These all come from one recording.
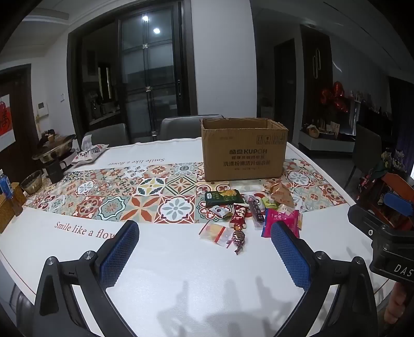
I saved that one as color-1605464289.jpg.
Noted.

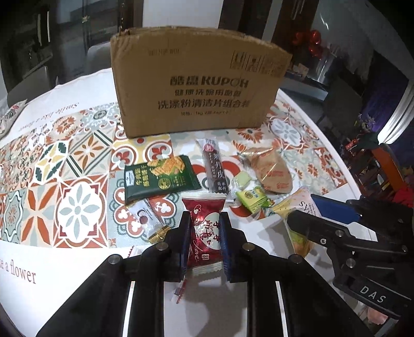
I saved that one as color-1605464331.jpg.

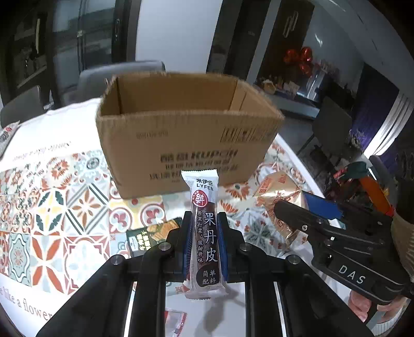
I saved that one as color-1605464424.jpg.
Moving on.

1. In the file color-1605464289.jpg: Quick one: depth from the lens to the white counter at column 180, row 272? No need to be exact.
The camera is 22 cm from the white counter at column 180, row 272.
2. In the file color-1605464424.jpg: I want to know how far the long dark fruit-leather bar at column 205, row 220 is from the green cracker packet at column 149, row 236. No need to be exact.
It comes to 12 cm.
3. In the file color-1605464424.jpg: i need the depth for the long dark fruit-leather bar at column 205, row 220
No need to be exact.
It's roughly 11 cm from the lens.
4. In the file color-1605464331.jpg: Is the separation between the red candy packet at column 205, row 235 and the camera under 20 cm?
yes
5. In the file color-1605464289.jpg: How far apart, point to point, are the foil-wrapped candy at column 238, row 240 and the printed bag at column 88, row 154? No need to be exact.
About 77 cm.
